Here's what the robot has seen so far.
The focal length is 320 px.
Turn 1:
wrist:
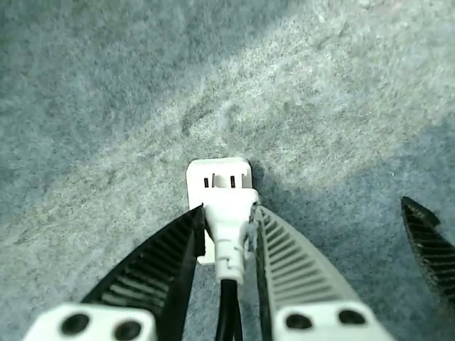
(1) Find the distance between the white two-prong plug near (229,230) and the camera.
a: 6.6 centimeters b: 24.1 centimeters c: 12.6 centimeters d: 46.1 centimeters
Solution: c
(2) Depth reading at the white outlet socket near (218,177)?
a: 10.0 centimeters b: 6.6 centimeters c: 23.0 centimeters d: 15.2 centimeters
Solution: d
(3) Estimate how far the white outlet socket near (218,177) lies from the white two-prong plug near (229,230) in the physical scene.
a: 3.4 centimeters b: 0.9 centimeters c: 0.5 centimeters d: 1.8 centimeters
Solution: a
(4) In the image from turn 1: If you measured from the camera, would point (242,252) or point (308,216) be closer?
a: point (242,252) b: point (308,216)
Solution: a
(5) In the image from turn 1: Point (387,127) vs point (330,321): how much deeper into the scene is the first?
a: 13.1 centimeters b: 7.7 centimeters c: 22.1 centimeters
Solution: b
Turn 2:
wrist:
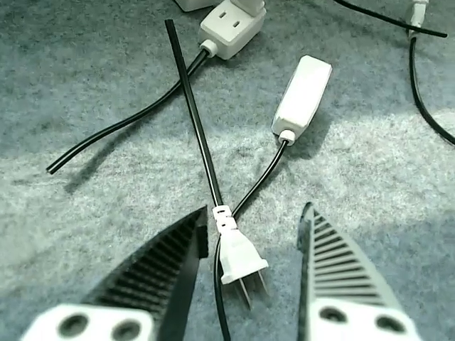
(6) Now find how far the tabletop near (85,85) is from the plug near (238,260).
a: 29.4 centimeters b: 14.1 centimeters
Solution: b
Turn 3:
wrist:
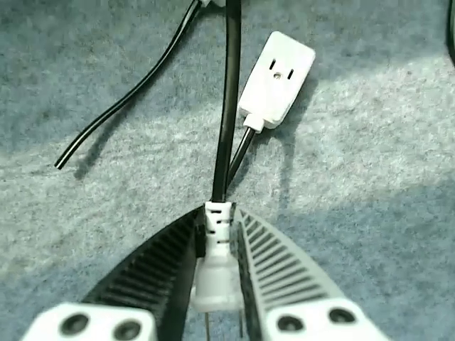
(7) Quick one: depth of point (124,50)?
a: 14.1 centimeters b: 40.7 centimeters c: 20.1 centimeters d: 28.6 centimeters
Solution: c
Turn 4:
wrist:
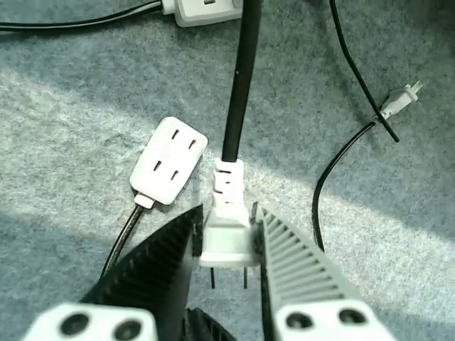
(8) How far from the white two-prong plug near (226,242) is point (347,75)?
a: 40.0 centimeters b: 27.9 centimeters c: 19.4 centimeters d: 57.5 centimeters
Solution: c
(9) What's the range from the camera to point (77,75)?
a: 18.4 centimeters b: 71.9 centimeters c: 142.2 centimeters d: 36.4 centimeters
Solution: a
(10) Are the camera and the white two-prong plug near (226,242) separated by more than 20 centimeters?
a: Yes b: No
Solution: b
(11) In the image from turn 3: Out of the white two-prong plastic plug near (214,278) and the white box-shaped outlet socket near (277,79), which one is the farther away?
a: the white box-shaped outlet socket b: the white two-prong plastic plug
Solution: a
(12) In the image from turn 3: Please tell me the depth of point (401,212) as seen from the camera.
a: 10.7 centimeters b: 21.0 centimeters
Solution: b
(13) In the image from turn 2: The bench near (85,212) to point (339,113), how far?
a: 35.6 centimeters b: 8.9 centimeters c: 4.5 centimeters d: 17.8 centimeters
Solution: d
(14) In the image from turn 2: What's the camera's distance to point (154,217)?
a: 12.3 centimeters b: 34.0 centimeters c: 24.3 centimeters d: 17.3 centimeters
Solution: d
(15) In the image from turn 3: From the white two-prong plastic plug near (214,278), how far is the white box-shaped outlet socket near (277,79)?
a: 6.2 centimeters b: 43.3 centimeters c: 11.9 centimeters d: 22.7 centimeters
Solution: c
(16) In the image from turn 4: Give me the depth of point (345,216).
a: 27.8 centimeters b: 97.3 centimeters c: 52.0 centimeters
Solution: a
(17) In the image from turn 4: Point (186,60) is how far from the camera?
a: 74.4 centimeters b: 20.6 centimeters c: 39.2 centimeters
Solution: b
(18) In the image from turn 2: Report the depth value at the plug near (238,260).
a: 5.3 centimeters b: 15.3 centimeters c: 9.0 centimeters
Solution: b
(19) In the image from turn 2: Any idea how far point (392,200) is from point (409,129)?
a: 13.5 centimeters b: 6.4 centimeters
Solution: b
